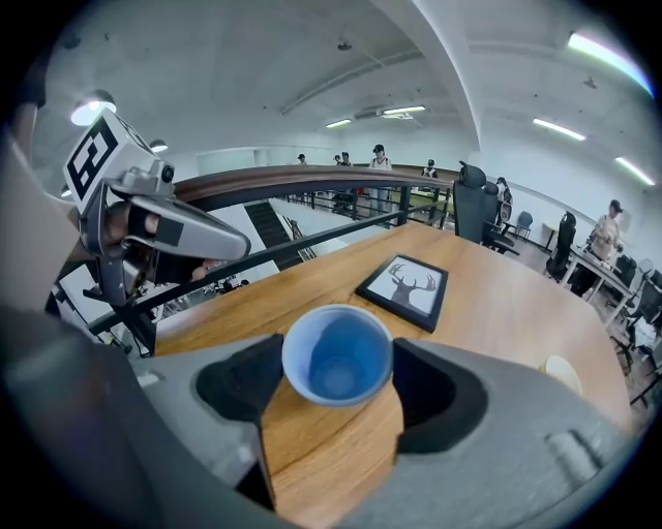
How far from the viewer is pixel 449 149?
353.1 cm

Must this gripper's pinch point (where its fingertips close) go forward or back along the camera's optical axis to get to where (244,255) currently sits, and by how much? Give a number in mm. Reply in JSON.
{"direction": "forward", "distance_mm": 26}

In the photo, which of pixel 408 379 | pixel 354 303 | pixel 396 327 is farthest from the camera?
pixel 354 303

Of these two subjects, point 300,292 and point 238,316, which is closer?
point 238,316

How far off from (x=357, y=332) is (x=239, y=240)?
0.404ft

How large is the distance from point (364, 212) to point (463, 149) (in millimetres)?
3938

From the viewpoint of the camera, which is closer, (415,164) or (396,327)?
(396,327)

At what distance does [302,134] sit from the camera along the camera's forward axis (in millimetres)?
5052

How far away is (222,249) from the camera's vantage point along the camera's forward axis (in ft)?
0.380

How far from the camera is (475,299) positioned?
274 millimetres

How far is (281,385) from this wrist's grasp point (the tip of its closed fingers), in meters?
0.124

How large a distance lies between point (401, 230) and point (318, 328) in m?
0.610

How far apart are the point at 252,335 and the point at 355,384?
0.182 m

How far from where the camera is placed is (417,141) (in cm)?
402.5

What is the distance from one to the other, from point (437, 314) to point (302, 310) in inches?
9.29

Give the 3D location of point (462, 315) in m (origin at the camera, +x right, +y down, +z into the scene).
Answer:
(0.244, 0.109, 0.240)

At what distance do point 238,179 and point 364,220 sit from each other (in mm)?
547

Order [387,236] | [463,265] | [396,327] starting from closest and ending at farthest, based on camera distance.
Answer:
[396,327] < [463,265] < [387,236]

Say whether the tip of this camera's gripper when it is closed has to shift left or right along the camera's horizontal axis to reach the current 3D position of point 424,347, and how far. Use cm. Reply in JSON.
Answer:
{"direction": "right", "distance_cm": 5.2}

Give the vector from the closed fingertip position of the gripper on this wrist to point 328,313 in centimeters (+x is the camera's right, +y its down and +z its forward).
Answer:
(0.2, -1.3, 0.5)

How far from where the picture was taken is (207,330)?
0.203 metres

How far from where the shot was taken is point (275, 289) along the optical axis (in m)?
0.302

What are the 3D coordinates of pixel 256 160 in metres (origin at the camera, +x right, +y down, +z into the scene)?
(-2.880, -3.577, 4.762)

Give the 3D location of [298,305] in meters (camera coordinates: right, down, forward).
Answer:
(-0.066, 0.083, 0.270)

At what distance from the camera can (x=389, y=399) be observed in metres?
0.140

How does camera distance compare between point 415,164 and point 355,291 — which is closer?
point 355,291

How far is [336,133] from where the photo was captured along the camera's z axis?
17.875ft
